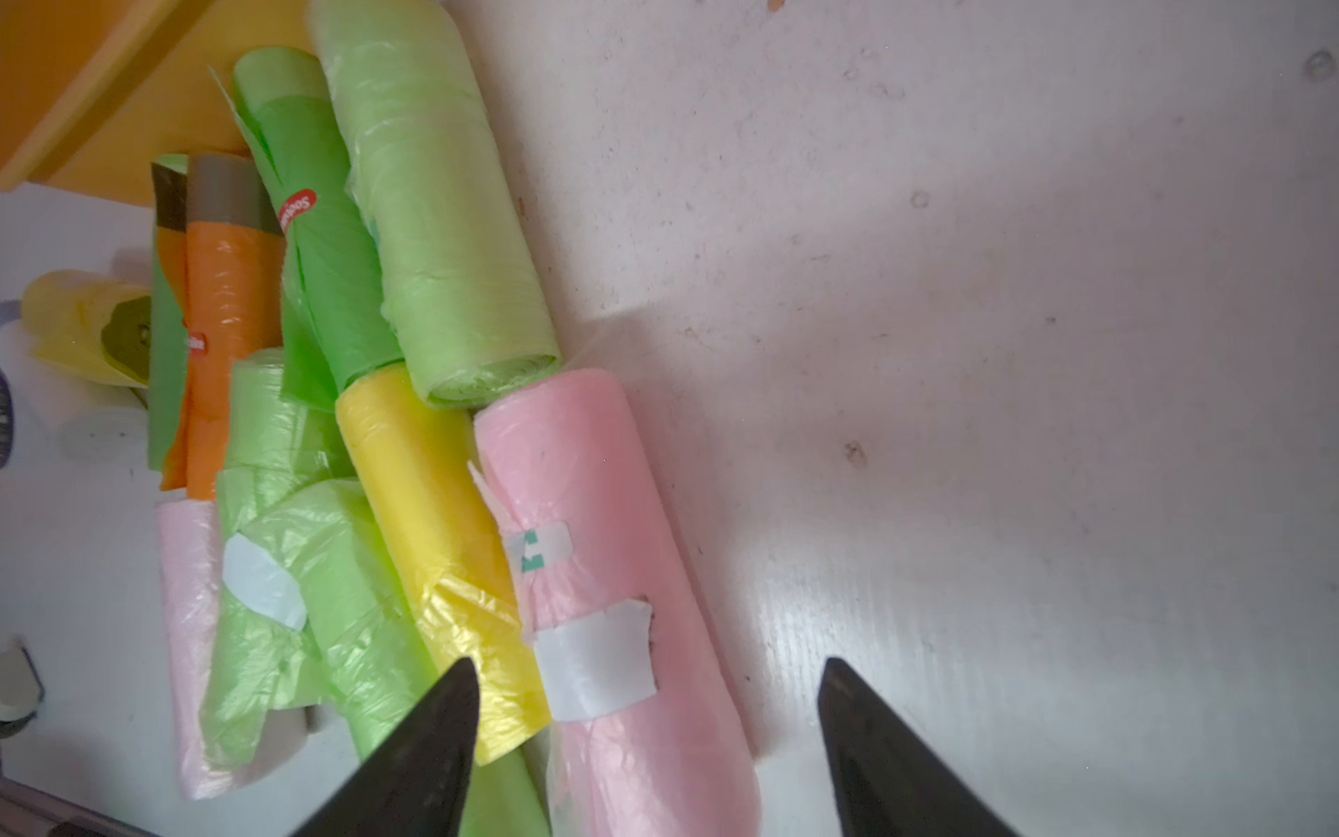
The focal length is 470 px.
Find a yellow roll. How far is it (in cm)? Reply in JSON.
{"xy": [411, 443], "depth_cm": 17.2}
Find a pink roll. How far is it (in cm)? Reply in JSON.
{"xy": [653, 762], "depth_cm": 12.9}
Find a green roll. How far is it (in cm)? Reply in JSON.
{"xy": [467, 312], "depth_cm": 15.2}
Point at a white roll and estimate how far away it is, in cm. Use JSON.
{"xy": [95, 431], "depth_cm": 35.0}
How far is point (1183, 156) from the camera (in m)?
0.113
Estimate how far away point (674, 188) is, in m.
0.164
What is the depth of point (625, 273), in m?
0.172
